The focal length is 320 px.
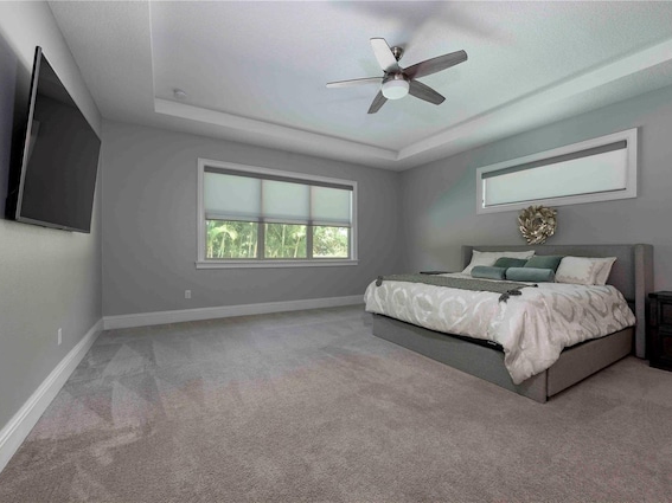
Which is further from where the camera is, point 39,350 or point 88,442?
point 39,350

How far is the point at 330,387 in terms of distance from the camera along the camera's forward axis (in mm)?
2352

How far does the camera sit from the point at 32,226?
6.49 ft

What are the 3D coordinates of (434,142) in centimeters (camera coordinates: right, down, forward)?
(158, -174, 500)

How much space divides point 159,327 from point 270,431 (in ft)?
10.2

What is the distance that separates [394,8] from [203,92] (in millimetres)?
2387

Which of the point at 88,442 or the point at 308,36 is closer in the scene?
the point at 88,442

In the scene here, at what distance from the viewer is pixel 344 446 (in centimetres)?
163

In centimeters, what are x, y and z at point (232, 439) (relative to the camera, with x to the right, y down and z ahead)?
(-55, 101, 172)

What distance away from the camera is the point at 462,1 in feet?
7.56

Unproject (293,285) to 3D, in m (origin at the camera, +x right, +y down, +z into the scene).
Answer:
(-0.72, 0.59, 5.43)

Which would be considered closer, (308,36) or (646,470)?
(646,470)

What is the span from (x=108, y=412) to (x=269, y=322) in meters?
2.49

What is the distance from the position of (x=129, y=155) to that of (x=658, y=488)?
5.55 m

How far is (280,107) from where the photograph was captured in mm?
4054

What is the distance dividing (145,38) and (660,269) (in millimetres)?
5178

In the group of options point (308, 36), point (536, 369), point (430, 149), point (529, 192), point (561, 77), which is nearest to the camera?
point (536, 369)

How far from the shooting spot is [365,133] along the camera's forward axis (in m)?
4.89

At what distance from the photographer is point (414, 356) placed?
9.77ft

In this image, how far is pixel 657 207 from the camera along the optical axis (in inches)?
122

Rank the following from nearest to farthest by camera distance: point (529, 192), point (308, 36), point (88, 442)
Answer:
point (88, 442), point (308, 36), point (529, 192)

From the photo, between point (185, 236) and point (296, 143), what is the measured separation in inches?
84.7

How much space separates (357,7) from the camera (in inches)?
93.8
